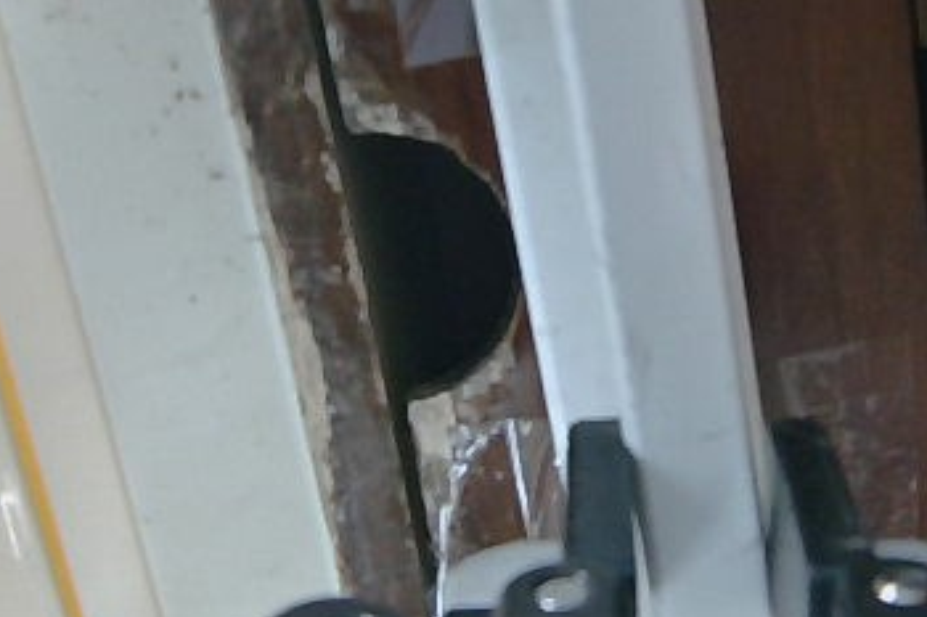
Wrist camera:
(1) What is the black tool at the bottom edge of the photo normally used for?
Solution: Grasping and holding things
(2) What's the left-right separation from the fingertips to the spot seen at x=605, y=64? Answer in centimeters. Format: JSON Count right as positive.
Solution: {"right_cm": -1.2}
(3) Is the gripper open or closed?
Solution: Open, around a white bar
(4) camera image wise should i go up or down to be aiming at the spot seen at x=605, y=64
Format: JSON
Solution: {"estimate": "up"}
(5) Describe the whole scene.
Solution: A long white bar runs up through the view, with dark fingers on either side of it near the bottom. To its left are a dark rounded opening in a worn brown surface and a pale panel with small marks. A reddish-brown, wood-like surface fills the right side.
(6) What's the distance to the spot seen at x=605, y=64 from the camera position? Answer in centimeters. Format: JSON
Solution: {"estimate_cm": 13.0}
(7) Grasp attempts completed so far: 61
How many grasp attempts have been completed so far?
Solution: So far, 61 grasp attempts have been completed.
